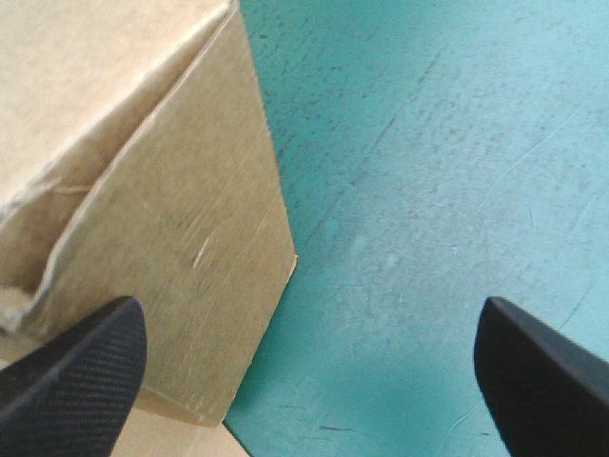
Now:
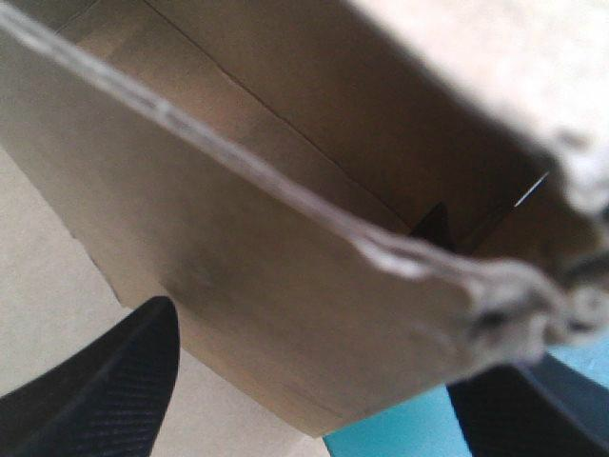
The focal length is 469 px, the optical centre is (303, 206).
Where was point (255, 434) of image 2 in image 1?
[167, 433]
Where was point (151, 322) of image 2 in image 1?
on the gripper
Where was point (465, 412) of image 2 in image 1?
on the gripper
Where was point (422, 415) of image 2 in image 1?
[288, 376]
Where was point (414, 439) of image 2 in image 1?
[285, 396]
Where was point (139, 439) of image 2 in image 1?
on the gripper
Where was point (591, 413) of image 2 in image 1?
on the gripper
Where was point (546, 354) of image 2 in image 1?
on the gripper
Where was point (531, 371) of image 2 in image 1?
on the gripper
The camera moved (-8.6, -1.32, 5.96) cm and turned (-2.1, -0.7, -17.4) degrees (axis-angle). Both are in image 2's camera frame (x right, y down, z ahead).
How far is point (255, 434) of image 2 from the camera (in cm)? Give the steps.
Same point in image 1: (167, 433)
Lens distortion: small
Without the rotation = (167, 433) rotated by (2.1, 0.7, 17.4) degrees = (117, 363)
Disparity in x = 117 - 255 = -138 px
Pixels from centre = 117 - 303 = -186 px
Depth = (focal length × move right - pixels from centre × move ahead) / disparity = (469 × (-8.6) - (-186) × 5.96) / (-138) = (-4033.4 - (-1108.56)) / (-138) = -2924.84 / (-138) = 21.2 cm
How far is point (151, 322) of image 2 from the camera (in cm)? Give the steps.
Same point in image 1: it moves with the camera, so can't triangulate
Estimated depth ≈ 10.3 cm
